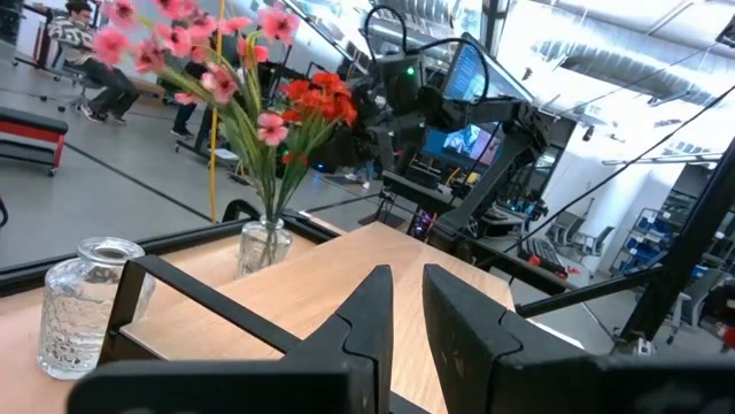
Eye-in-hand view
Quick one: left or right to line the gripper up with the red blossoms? left
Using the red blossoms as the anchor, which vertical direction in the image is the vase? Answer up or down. down
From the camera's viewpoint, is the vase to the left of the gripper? yes
